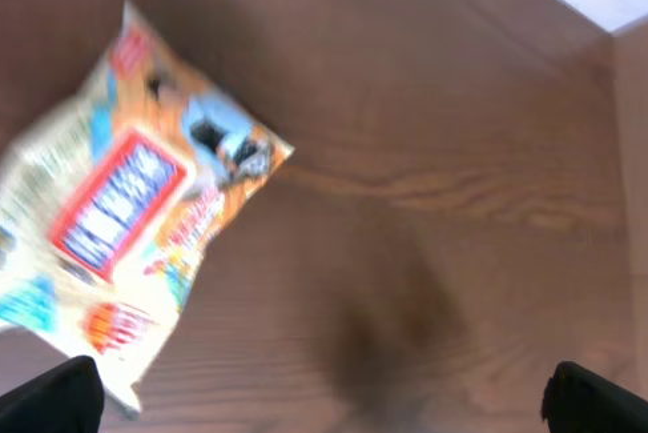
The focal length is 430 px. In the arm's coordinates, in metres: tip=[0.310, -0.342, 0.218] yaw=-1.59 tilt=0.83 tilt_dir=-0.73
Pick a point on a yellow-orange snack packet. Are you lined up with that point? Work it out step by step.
Yellow-orange snack packet: pixel (105, 223)
Going straight down, the gripper lands at: (142, 327)
Offset right in the image ≈ -0.022 m
Offset up in the image ≈ 0.059 m
Image right, in the arm's axes = (cos(yaw), sin(yaw)) = (cos(-1.59), sin(-1.59)) = (-0.019, -1.000)
Image up, in the arm's axes = (-sin(yaw), cos(yaw)) = (1.000, -0.019)
Move = offset right × image right + offset up × image up = -0.022 × (-0.019, -1.000) + 0.059 × (1.000, -0.019) = (0.059, 0.021) m
New position = tip + move = (0.310, -0.342) + (0.059, 0.021) = (0.369, -0.321) m
Distance to move = √(0.059² + 0.021²) = 0.063 m
Lined up (within 0.02 m)? 0.063 ≥ 0.02, so no
